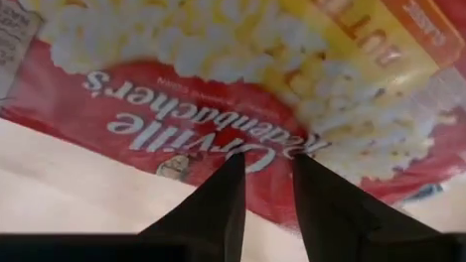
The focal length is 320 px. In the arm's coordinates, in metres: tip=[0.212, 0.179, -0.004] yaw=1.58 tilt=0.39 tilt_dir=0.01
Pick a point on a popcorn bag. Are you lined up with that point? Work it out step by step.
Popcorn bag: pixel (254, 59)
Where the gripper would land: (272, 164)
Error right in the picture ~ -0.007 m
Error up in the picture ~ 0.040 m
Picture right, in the arm's axes = (cos(yaw), sin(yaw)) = (cos(1.58), sin(1.58)) = (-0.009, 1.000)
Picture up, in the arm's axes = (-sin(yaw), cos(yaw)) = (-1.000, -0.009)
Move = error right * picture right + error up * picture up = -0.007 * (-0.009, 1.000) + 0.040 * (-1.000, -0.009) = (-0.040, -0.007) m
Target = tip + move = (0.212, 0.179) + (-0.040, -0.007) = (0.172, 0.172) m
Distance to move = sqrt((-0.040)**2 + (-0.007)**2) = 0.041 m
Lined up (within 0.02 m)? 0.041 >= 0.02, so no
